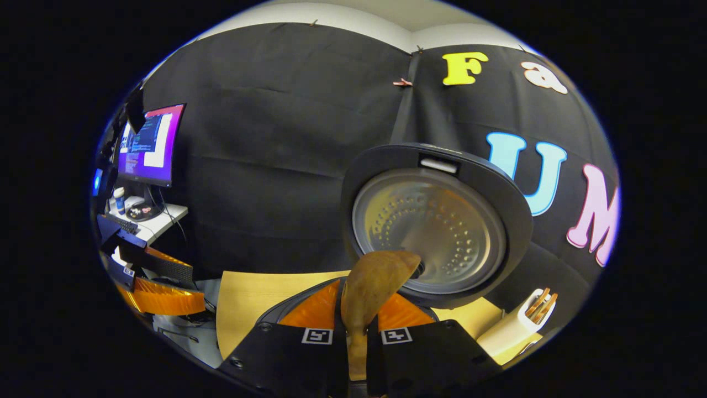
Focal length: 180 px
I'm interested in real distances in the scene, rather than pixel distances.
the spot at pixel <471, 189> ↔ the spot at pixel <301, 128> distance - 0.83 meters.
shallower of the spot at pixel <384, 114> and the spot at pixel <471, 189> - The spot at pixel <471, 189>.
est. distance the spot at pixel <440, 92> to the spot at pixel <384, 114> - 0.40 meters.
range to the spot at pixel <301, 128> - 0.77 meters.
the spot at pixel <440, 92> range from camera - 0.75 meters.
depth at the spot at pixel <328, 122> - 0.82 meters.
Euclidean the spot at pixel <328, 122>–the spot at pixel <279, 131> - 0.26 meters.
